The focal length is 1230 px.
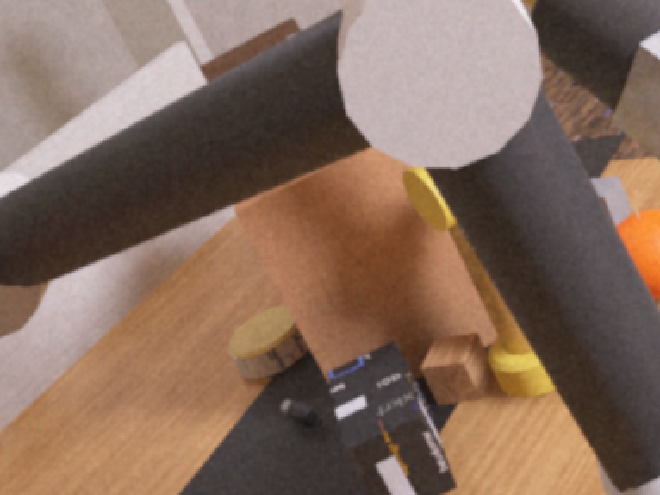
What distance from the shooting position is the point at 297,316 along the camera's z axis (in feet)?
3.540

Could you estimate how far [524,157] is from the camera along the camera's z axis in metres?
0.487

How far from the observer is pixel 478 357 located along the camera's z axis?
1.048m

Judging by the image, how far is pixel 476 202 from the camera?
49.8cm

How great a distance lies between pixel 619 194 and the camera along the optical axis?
46.71 inches

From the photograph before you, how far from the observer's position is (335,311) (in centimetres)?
108.1

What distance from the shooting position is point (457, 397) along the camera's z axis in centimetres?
104.9

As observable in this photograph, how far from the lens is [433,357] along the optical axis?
1.051 m

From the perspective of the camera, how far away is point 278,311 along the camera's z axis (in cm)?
127.9
